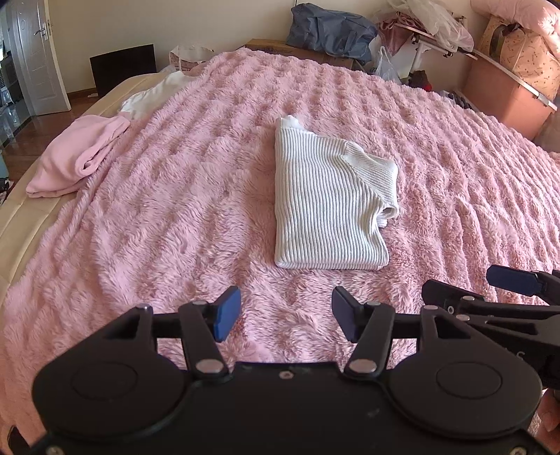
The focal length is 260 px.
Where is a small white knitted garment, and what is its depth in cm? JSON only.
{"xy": [335, 191], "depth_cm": 39.3}
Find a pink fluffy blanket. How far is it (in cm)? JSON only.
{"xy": [172, 222], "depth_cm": 37.1}
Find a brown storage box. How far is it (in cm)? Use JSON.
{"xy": [489, 89], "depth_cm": 108.1}
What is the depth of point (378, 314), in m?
0.09
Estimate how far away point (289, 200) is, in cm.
38.3
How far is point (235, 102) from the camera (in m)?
0.59
